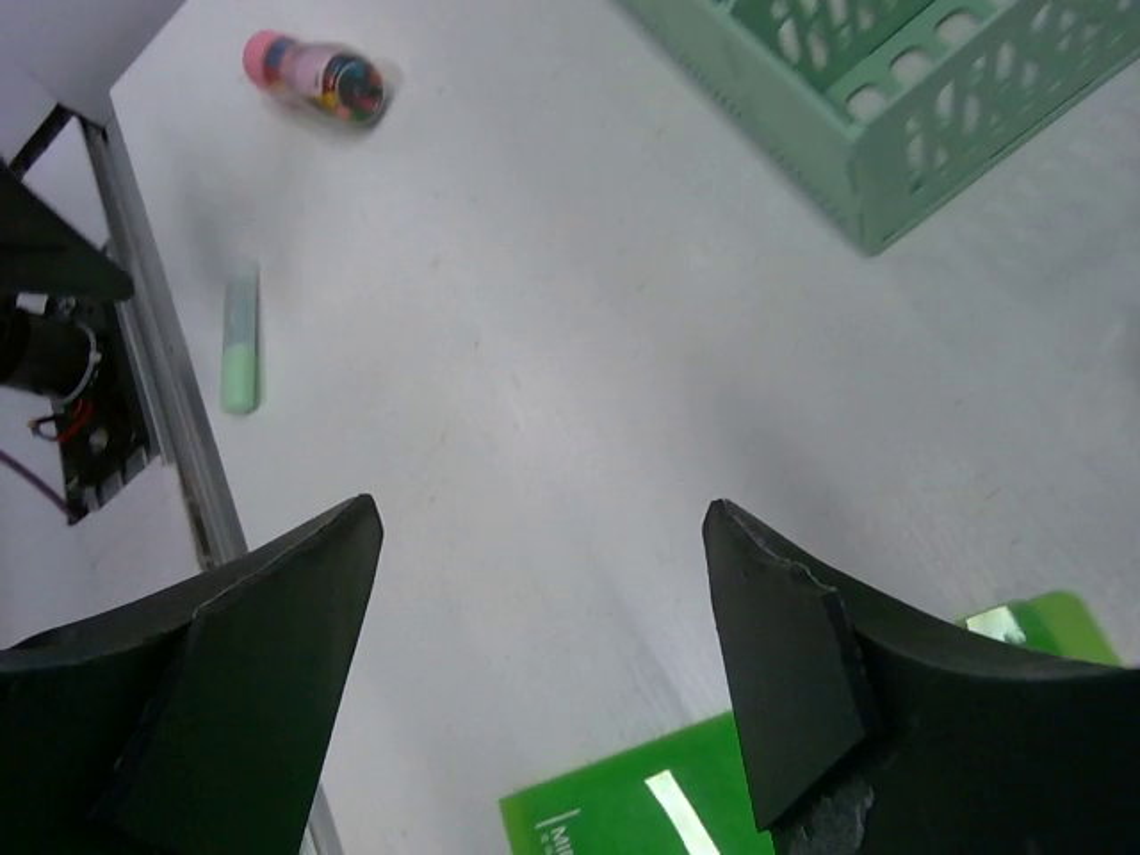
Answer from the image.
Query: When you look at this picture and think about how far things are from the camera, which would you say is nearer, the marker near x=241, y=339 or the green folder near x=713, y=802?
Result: It looks like the green folder is nearer.
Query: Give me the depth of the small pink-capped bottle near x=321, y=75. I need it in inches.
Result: Close to 17.6 in.
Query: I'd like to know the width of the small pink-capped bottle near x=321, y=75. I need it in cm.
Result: 3.9 cm wide.
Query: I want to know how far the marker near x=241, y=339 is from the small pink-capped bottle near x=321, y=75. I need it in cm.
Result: Looks like 18.0 cm.
